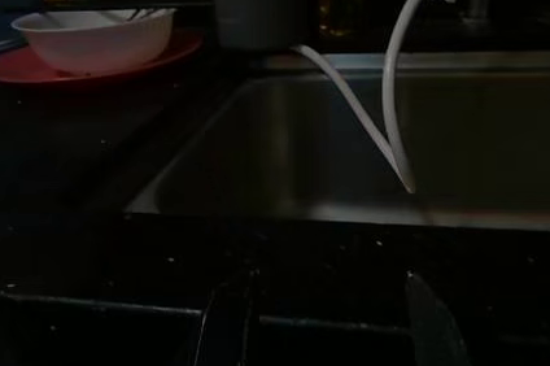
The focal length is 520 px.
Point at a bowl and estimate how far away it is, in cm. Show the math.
Location: (99, 40)
Opposite edges: (31, 44), (169, 39)
Size in pixels = sqrt((169 - 31)^2 + (44 - 39)^2) = 138 px
Physical size ≈ 12.9 cm
Depth = focal length * physical size / size in pixels = 520 * 12.9 / 138 = 48.6 cm
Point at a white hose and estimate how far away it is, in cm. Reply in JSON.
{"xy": [396, 149], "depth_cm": 46.7}
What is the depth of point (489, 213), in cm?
64.0
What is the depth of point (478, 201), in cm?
64.2
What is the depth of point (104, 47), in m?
0.48
